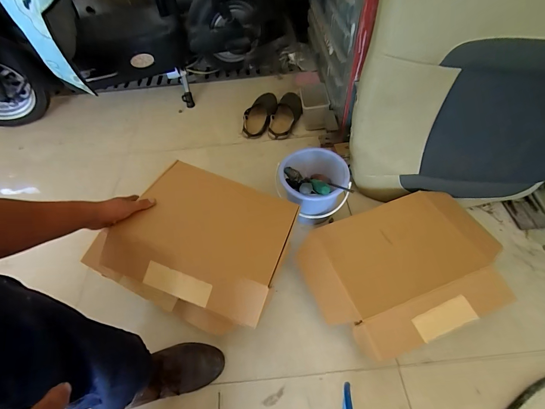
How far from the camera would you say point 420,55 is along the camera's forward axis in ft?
1.946

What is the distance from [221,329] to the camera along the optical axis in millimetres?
615

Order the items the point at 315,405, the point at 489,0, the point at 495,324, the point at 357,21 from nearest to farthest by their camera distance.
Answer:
the point at 489,0 < the point at 315,405 < the point at 495,324 < the point at 357,21

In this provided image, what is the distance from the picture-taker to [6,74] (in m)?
1.130

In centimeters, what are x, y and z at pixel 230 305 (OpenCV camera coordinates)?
(-8.3, 19.8, 54.8)

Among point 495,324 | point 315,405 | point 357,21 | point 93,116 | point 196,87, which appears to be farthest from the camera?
point 196,87

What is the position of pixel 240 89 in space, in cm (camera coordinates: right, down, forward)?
(-15.4, -56.2, 136.1)

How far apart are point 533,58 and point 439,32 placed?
189 mm

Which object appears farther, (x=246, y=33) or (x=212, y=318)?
(x=246, y=33)

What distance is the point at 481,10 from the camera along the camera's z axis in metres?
0.512

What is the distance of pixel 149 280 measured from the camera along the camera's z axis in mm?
563

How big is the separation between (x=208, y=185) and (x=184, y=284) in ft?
0.884

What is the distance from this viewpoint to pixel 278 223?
0.688 m

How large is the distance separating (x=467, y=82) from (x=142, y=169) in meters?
1.069

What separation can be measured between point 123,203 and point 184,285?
0.215 metres

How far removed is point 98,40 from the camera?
115.5 cm

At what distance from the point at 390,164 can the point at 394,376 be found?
1.796ft

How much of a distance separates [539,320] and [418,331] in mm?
351

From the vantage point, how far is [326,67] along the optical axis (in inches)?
43.95

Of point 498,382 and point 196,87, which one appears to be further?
point 196,87

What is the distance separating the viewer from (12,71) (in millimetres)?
1129

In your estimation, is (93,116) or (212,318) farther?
(93,116)

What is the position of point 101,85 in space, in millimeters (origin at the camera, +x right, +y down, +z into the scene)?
(-698, -487, 1140)
